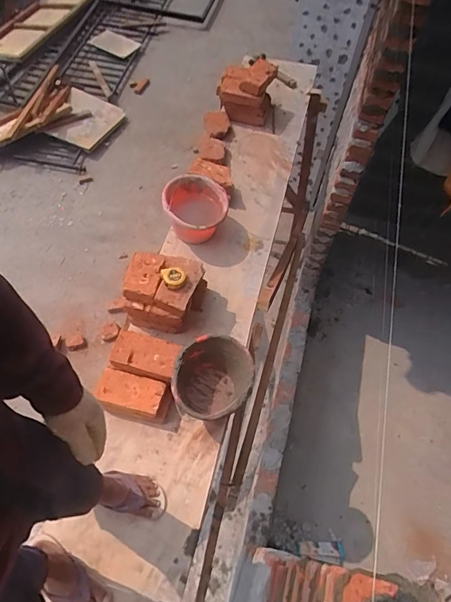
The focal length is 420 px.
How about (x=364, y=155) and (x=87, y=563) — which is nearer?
(x=87, y=563)

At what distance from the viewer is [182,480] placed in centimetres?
119.5

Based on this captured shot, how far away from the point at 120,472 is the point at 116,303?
68.97 inches

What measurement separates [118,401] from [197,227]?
0.633 metres

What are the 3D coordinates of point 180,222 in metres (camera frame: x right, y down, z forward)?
(-0.159, -0.279, 1.483)

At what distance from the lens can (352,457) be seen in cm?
243.9

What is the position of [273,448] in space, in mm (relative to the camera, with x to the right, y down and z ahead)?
(248, 764, 2154)

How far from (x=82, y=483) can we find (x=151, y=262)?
76.0 cm

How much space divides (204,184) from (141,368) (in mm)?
747

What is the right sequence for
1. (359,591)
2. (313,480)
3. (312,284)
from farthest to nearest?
1. (312,284)
2. (313,480)
3. (359,591)

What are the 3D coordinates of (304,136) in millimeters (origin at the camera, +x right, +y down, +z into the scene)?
(493, -1026, 2603)

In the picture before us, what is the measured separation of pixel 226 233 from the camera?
1608 mm

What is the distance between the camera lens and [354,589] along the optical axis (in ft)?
1.543

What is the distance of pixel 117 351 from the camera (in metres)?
1.207

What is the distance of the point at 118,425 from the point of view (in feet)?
4.067

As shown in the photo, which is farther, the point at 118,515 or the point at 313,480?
the point at 313,480

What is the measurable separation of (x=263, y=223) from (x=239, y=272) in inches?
11.92

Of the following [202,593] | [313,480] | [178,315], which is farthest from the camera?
[313,480]

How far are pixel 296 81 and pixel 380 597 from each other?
6.929 feet

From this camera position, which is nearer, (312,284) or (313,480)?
(313,480)

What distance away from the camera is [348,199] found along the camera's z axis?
1.987 m

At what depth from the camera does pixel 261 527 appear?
1.938 m

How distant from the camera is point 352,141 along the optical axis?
1.826 meters
